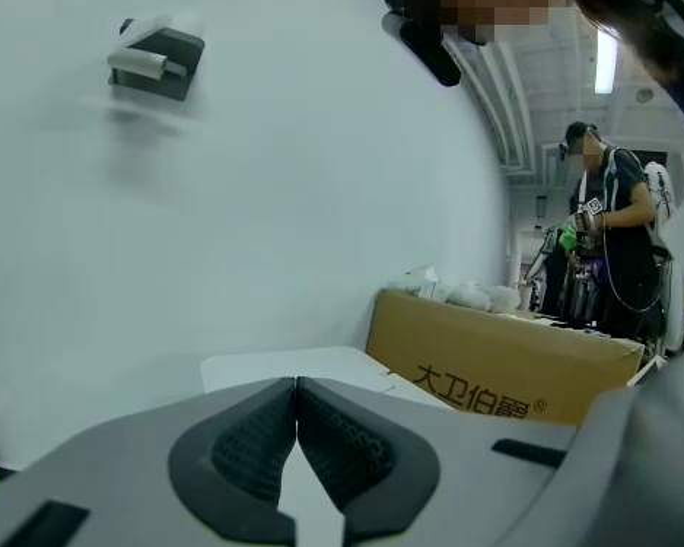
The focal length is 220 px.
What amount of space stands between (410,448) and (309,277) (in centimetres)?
57.9

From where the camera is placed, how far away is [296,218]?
56.6 cm

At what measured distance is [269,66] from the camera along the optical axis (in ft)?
1.432

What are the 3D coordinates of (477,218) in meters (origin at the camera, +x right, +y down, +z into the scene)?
(1.097, -0.432, 1.672)

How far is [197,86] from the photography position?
0.334m

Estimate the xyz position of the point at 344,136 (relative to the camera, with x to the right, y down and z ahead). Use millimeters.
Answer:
(23, -436, 643)

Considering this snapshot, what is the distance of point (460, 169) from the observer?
133.8 cm

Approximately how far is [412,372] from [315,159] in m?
0.726

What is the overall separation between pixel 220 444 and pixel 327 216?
0.623 meters

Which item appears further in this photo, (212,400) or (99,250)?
(99,250)

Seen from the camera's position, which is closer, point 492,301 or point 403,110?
point 492,301

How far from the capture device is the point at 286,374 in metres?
0.380

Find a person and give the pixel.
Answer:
(611,229)

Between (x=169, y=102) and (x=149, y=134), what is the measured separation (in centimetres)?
8.9

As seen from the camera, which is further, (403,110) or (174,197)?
(403,110)

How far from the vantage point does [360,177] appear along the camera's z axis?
710mm

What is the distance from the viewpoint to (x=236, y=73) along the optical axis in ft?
1.266

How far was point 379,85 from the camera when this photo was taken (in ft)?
2.421
